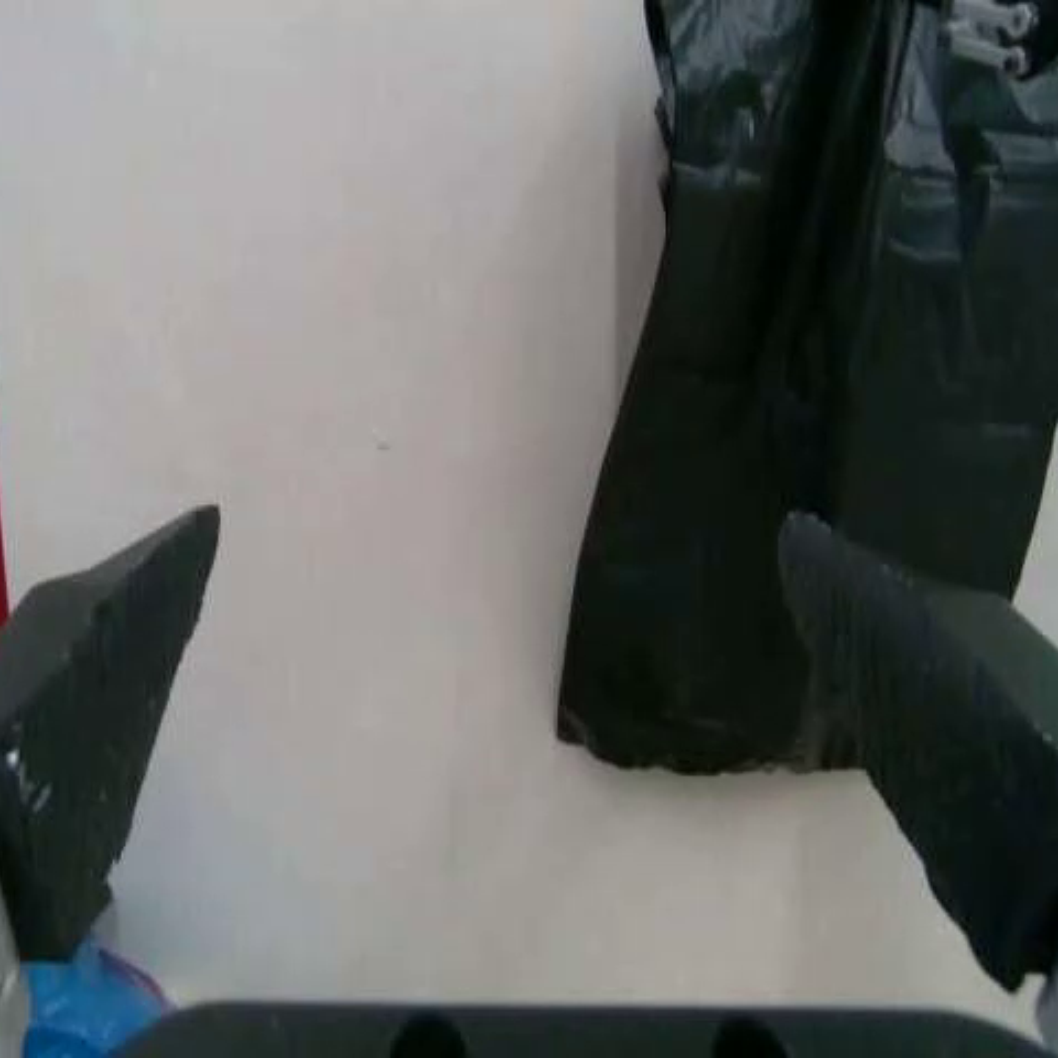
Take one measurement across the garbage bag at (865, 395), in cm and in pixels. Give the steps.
Actual span ~ 27.1 cm
Opposite edges: (634, 367), (1056, 419)
Span in pixels = sqrt((1056 - 634)**2 + (419 - 367)**2) = 425 px
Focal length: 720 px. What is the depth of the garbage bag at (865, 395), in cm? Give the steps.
Depth = focal length * actual span / span in pixels = 720 * 27.1 / 425 = 45.9 cm
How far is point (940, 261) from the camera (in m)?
0.438
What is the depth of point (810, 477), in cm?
47.9
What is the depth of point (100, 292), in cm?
48.3
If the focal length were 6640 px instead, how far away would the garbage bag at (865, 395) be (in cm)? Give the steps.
Depth = focal length * actual span / span in pixels = 6640 * 27.1 / 425 = 423.4 cm
